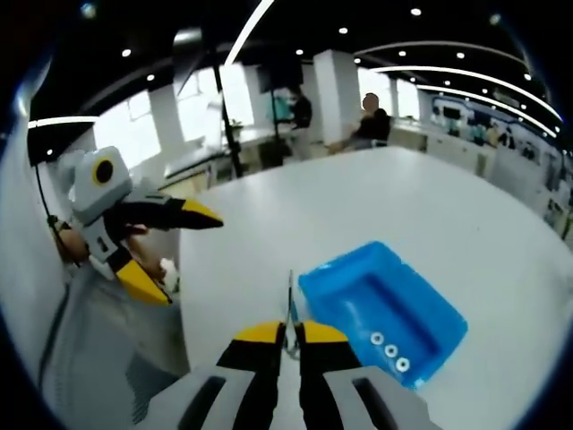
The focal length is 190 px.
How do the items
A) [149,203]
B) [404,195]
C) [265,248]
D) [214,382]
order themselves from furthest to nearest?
[404,195], [265,248], [149,203], [214,382]

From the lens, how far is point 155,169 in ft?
9.883

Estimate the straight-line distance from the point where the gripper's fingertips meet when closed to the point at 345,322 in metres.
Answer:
0.107

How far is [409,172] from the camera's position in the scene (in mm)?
575

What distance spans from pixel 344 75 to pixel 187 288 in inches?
156.15

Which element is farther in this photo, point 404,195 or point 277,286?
point 404,195

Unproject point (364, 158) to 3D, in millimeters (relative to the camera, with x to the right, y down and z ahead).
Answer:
(330, -307, 747)

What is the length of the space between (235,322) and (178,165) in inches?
27.94

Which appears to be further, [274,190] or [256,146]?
[256,146]

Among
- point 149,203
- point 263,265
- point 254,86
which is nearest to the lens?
point 149,203

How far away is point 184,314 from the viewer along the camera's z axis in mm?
226

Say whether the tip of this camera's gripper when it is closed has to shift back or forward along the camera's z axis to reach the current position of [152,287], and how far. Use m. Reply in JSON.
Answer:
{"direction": "back", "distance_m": 0.024}

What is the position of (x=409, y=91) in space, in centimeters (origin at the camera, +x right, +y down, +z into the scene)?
(339.1, -385.3, 349.4)

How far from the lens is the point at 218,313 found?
229mm

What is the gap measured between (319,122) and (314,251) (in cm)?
416.3

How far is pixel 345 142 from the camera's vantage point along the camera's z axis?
194.9 centimetres

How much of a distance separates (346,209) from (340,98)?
348.2 centimetres

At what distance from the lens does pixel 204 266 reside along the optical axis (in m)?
0.311

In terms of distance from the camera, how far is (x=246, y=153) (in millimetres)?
2467

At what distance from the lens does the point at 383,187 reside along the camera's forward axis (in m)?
0.484

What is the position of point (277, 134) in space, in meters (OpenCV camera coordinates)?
(-0.113, -0.911, 1.693)

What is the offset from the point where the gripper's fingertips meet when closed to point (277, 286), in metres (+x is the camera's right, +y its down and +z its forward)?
(-0.020, 0.021, 0.136)

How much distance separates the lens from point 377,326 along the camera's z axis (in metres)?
0.184

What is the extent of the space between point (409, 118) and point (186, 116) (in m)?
5.305

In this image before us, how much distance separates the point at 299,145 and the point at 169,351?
2.253m

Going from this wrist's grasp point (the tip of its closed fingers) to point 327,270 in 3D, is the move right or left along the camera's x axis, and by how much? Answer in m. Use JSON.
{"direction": "right", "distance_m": 0.040}

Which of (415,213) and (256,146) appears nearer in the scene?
(415,213)
